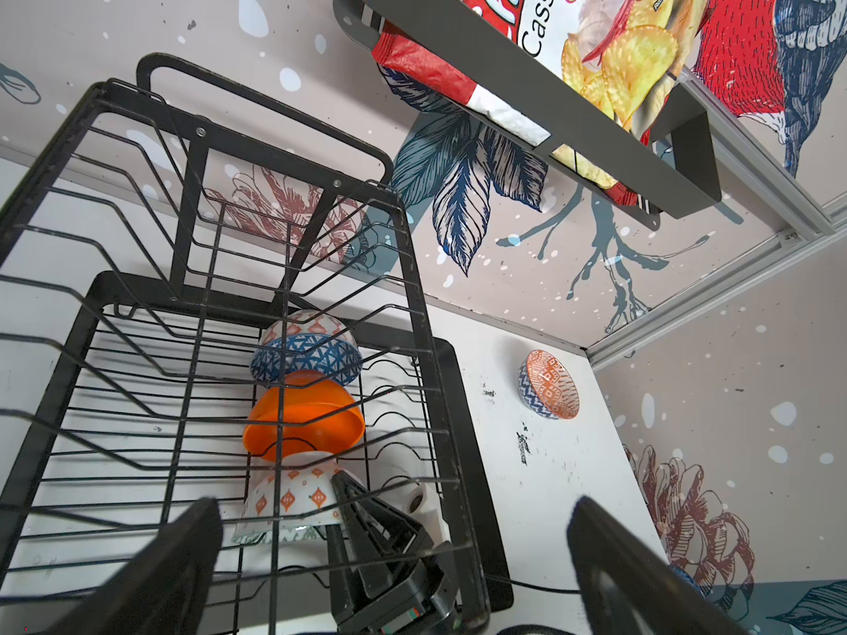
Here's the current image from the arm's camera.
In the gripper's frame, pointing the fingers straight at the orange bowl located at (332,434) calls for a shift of 5.9 centimeters to the left and 19.0 centimeters down.
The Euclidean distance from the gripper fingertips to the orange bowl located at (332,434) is 29.6 centimeters.
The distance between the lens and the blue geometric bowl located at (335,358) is 36.8 centimeters.
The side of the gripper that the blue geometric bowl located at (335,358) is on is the left.
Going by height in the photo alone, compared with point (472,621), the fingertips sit higher.
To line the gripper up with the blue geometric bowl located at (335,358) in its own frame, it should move 5.4 centimeters to the left and 11.9 centimeters down.
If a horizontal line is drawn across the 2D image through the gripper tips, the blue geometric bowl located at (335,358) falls above it.
